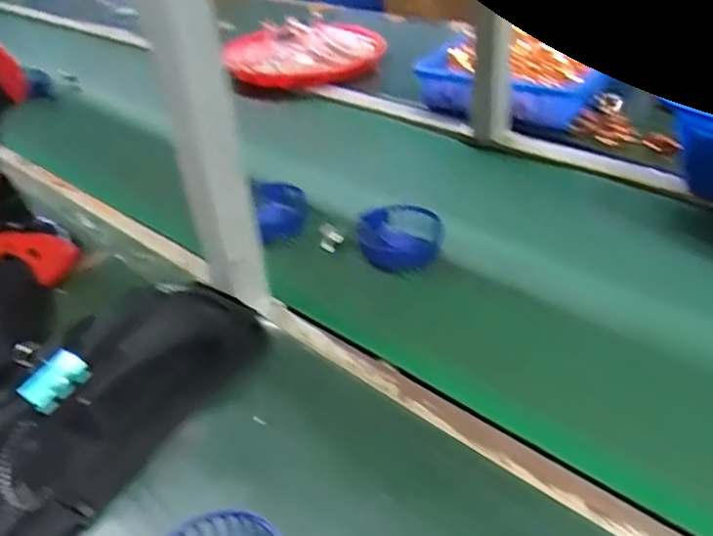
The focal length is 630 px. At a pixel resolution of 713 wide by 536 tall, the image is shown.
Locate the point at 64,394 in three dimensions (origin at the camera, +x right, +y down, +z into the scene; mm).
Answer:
(-207, 90, 449)

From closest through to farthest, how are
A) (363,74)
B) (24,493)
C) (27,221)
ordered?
(24,493) < (27,221) < (363,74)

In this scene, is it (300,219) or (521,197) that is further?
(521,197)

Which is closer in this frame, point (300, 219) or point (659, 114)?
point (300, 219)

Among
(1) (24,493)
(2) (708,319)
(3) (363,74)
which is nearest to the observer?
(1) (24,493)

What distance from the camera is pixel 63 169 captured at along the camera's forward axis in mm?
1265

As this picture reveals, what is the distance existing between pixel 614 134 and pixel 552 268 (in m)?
0.198

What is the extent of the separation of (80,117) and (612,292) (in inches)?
41.02

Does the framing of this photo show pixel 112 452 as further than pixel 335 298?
No

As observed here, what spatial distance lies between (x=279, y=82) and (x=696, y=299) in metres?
0.674

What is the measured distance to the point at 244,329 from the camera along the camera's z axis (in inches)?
21.65

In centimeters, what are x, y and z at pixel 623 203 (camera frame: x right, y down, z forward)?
(32.7, -7.8, 77.5)

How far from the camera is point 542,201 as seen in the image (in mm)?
786

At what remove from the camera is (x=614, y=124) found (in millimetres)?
839

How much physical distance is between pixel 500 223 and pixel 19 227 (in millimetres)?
553

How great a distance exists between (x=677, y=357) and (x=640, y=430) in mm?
102

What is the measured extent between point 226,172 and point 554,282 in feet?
1.522

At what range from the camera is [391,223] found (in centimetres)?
68.9

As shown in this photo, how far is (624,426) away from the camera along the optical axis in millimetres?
784

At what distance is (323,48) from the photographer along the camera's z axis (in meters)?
1.071

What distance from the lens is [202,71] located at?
46.8 cm

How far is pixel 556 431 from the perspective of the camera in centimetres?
78.4

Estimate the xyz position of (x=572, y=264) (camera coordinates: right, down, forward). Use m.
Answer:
(0.275, -0.004, 0.804)
